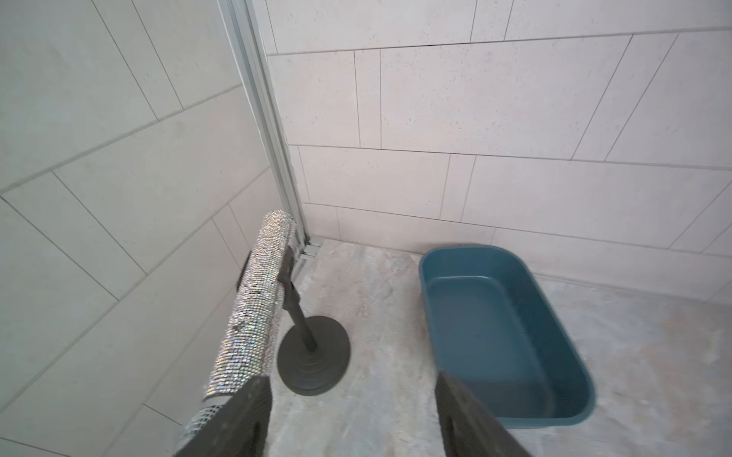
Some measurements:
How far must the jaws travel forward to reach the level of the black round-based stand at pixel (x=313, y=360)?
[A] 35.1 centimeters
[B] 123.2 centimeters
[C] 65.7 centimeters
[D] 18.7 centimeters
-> D
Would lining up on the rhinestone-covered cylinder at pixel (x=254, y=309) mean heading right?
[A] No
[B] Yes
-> A
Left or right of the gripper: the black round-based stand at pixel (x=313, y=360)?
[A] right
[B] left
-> B
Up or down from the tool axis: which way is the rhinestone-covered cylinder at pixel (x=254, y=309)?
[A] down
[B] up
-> A
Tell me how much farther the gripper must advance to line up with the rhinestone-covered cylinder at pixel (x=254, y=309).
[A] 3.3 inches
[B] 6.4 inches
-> A
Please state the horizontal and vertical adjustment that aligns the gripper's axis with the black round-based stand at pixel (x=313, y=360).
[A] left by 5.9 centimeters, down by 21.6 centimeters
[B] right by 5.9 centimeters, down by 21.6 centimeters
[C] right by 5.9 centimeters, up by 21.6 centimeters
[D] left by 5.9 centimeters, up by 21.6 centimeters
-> A
